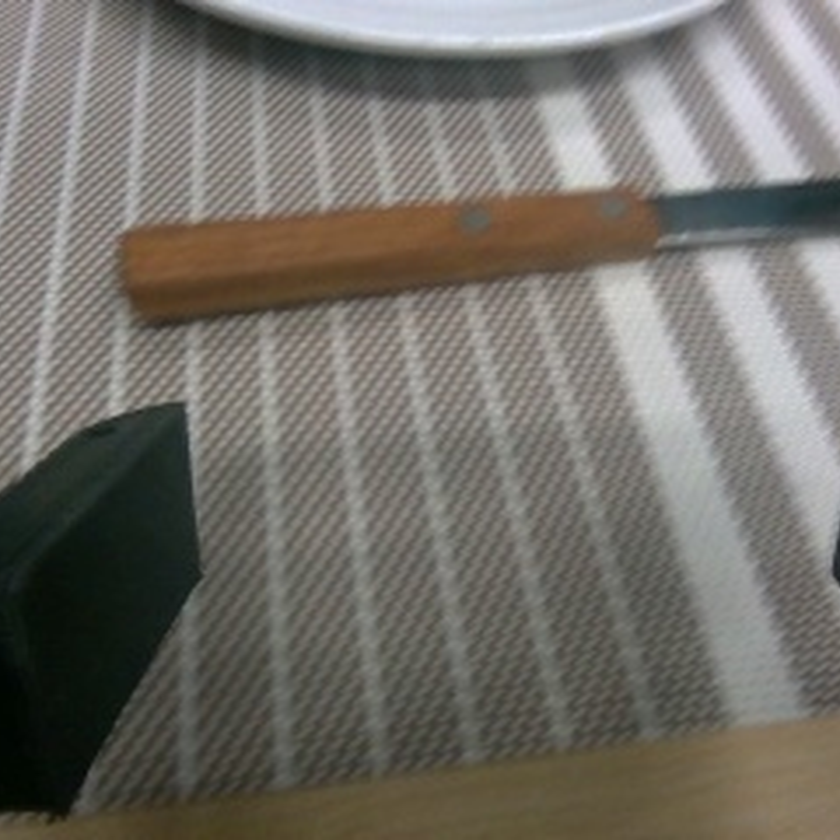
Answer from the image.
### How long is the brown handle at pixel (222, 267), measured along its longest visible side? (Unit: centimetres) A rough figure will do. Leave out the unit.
10

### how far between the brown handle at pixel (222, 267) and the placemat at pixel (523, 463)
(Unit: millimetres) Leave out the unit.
63

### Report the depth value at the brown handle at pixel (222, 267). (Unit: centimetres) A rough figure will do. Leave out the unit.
13

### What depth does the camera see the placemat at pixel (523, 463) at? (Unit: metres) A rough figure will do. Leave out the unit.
0.13

